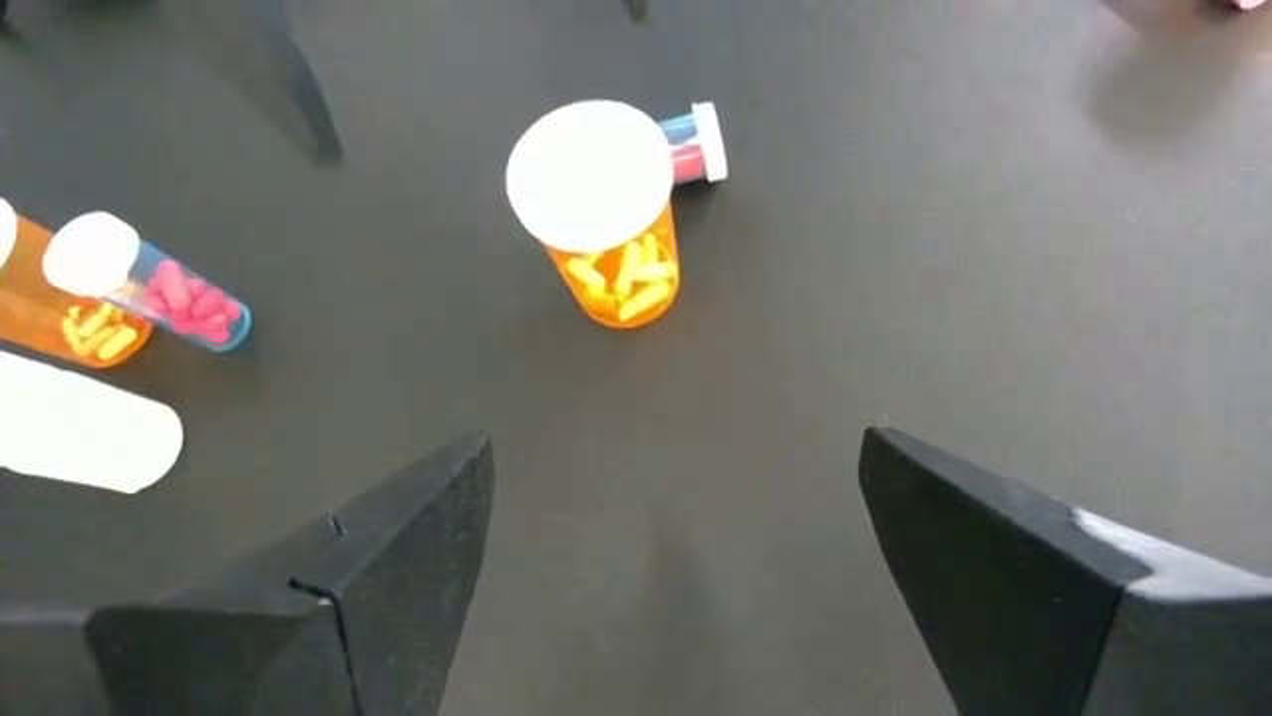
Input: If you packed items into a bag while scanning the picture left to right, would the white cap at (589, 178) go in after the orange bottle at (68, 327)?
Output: yes
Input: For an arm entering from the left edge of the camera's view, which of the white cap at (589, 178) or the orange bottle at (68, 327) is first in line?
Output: the orange bottle
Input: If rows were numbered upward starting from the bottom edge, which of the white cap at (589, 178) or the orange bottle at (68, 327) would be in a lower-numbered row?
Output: the orange bottle
